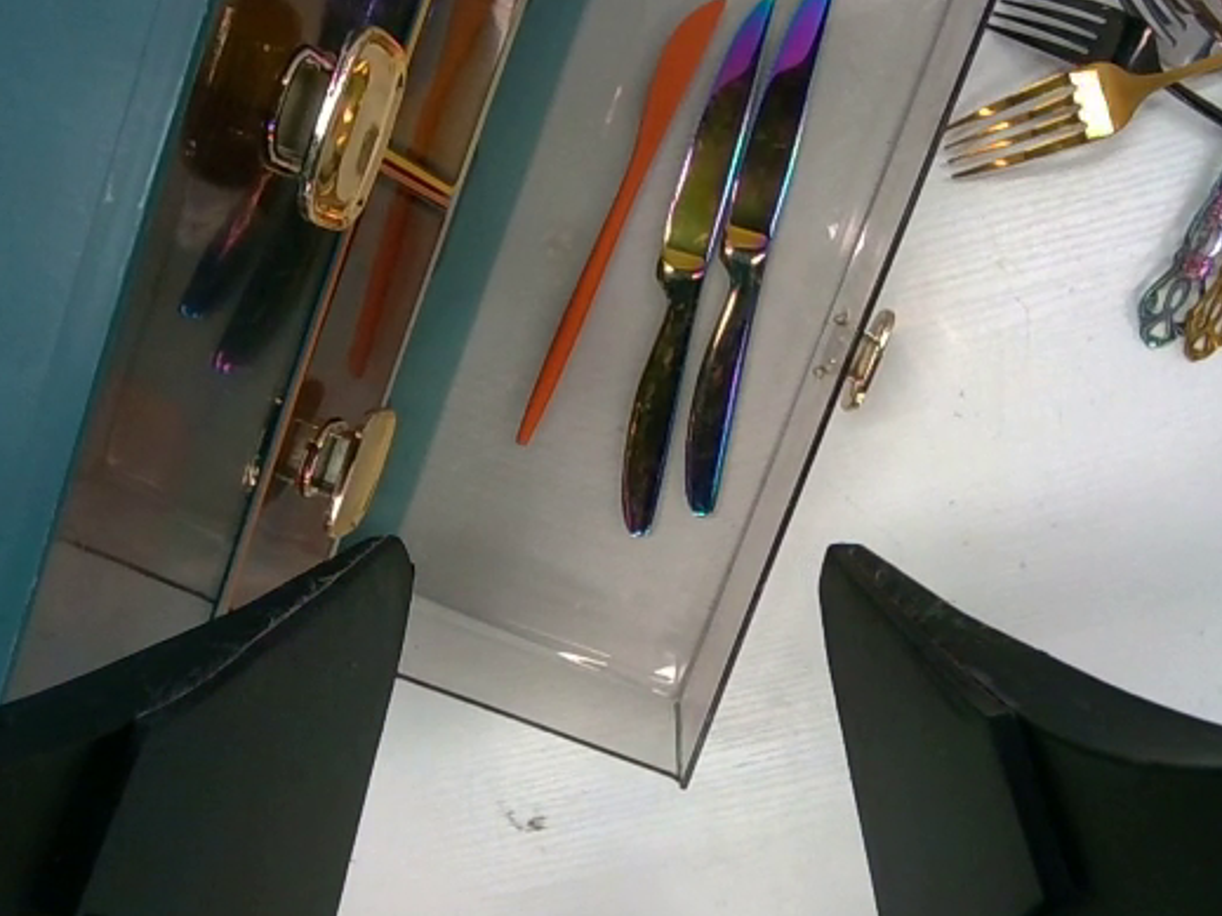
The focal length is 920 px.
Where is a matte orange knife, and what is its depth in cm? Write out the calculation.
Location: (622, 206)
Edges: (525, 407), (705, 3)
Size in the image = √((705 − 525)² + (407 − 3)²) = 442 px
True size ≈ 17.4 cm
Distance from the camera = focal length × true size / size in the image = 920 × 17.4 / 442 = 36.2 cm
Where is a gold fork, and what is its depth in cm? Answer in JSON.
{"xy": [1081, 104], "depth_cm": 33.4}
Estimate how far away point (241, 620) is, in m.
0.10
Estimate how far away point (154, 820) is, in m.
0.07
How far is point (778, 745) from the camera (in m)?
0.39
